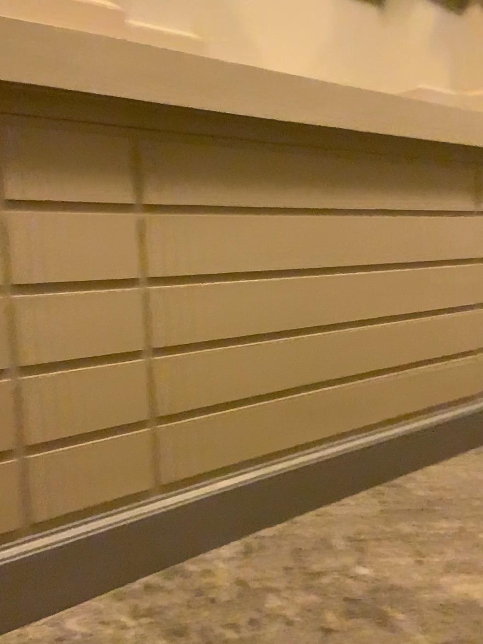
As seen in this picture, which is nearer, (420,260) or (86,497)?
(86,497)

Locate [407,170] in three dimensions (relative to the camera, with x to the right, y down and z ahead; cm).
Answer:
(100, -92, 449)

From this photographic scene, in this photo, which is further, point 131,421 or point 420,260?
point 420,260

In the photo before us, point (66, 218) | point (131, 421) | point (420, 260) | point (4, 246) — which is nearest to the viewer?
point (4, 246)

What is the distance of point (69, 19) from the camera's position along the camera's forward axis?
2.78 metres

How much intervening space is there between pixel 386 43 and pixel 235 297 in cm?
223

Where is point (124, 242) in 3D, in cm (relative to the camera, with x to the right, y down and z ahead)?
(-48, -33, 302)

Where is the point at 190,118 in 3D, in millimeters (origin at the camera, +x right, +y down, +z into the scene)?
(-223, -884, 3214)

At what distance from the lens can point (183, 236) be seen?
128 inches

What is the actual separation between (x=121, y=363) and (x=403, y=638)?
58.9 inches

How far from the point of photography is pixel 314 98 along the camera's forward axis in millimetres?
3712

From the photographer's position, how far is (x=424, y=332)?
4697mm

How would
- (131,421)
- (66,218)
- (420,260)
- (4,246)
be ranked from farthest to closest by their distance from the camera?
(420,260) → (131,421) → (66,218) → (4,246)

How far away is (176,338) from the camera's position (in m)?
3.24

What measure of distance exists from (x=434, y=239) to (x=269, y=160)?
1.59 m

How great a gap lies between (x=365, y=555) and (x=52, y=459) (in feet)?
4.55

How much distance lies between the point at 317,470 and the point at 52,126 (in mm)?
2193

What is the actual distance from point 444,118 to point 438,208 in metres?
0.56

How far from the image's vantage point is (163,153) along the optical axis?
10.3 ft

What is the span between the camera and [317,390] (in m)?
3.95

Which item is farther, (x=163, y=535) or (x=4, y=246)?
(x=163, y=535)

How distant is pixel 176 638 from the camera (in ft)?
8.12

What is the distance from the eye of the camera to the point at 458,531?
11.0ft
